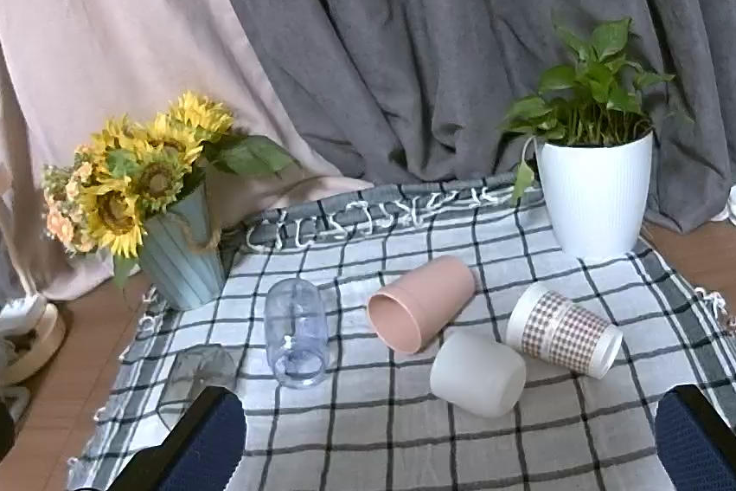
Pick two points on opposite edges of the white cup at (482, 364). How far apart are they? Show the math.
Actual size ≈ 6.5 cm
Endpoints: (462, 409), (494, 340)
Apparent size = √((494 − 462)² + (409 − 340)²) = 76 px
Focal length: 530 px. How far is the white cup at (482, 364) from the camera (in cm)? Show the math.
Distance = focal length × actual size / apparent size = 530 × 6.5 / 76 = 45.3 cm
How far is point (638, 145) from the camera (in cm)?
54.0
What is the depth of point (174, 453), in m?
0.08
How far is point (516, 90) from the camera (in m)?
0.74
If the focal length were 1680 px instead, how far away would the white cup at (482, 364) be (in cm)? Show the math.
Distance = focal length × actual size / apparent size = 1680 × 6.5 / 76 = 143.7 cm
